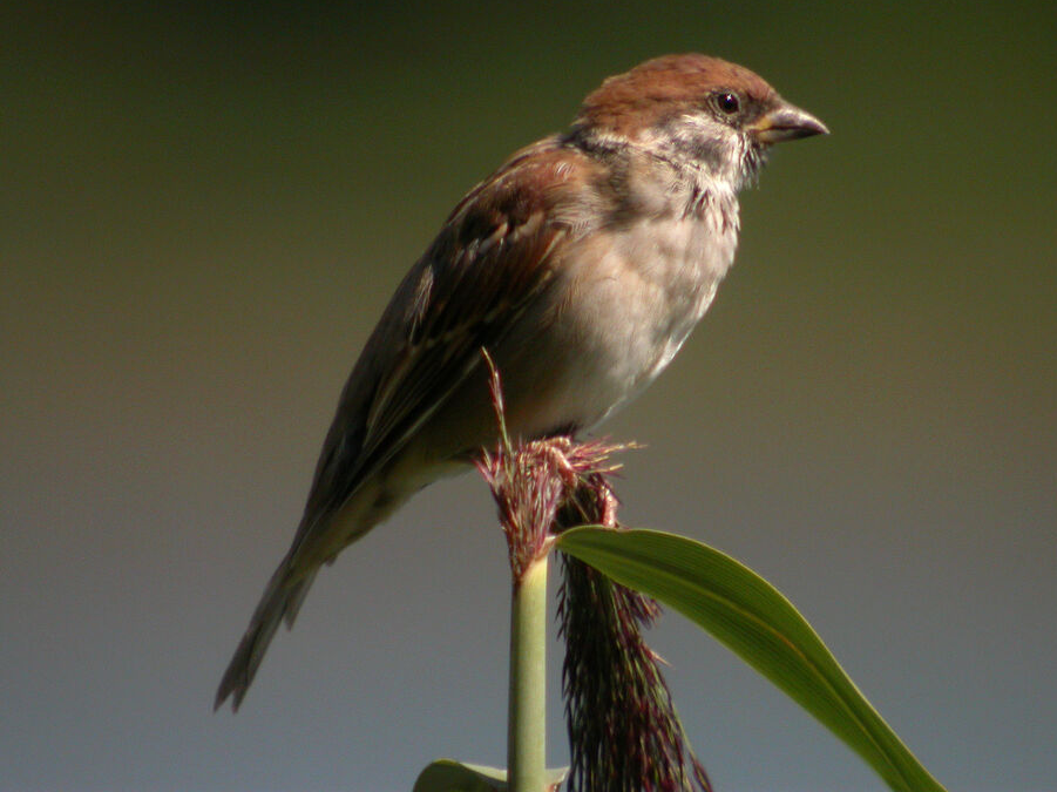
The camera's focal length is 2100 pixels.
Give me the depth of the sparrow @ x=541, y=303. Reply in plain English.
13 inches or so.

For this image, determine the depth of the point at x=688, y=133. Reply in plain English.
I'd estimate 14 inches.

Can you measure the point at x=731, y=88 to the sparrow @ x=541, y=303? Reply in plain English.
Best guess: 2 inches.

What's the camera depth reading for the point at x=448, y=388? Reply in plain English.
About 13 inches from the camera.

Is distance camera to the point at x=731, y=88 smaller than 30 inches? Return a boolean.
true

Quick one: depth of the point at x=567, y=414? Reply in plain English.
About 13 inches from the camera.

